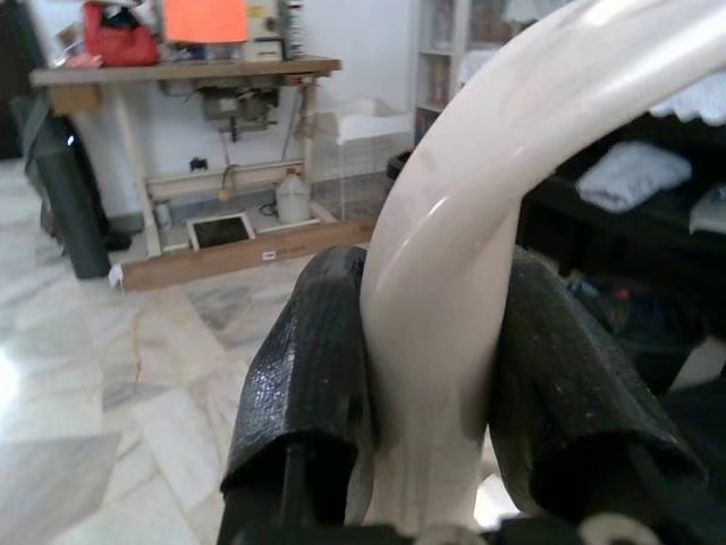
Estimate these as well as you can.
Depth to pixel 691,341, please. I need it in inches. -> About 36.7 inches from the camera.
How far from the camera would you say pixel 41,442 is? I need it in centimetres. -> Its depth is about 105.8 centimetres.
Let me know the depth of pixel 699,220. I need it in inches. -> 37.3 inches, roughly.
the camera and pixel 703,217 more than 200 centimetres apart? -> no
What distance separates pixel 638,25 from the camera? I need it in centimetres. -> Depth: 7.6 centimetres.
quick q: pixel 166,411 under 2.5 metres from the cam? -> yes
